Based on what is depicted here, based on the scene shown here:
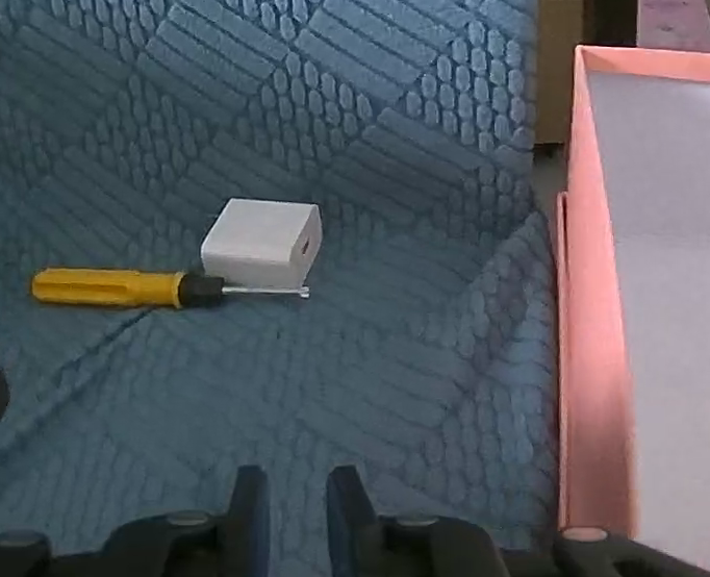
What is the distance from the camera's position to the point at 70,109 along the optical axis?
0.40 m

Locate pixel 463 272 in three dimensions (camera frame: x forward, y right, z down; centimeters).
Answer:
(39.4, 5.6, -0.8)

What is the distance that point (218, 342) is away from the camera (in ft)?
1.22

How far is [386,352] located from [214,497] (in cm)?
10.3

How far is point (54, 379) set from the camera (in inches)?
14.26

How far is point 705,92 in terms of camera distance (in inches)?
12.84

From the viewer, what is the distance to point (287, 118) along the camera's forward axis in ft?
1.28

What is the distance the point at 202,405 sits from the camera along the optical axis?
34.6 cm

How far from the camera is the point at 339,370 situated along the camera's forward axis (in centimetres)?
35.3

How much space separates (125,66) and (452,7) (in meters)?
0.17

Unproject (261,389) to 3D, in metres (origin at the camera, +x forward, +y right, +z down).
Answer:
(0.350, -0.042, 0.046)

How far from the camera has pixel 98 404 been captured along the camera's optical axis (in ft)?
1.16

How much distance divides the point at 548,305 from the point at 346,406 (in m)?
0.11

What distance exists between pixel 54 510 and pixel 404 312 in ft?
0.61

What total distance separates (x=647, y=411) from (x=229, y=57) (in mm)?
258

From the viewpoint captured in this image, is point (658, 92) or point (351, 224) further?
point (351, 224)

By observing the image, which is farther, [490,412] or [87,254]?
[87,254]

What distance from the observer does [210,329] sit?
14.95 inches

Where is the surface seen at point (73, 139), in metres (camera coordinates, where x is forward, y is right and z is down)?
(0.407, -0.156, -0.084)

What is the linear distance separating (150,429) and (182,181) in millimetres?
149

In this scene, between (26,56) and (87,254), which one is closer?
(26,56)
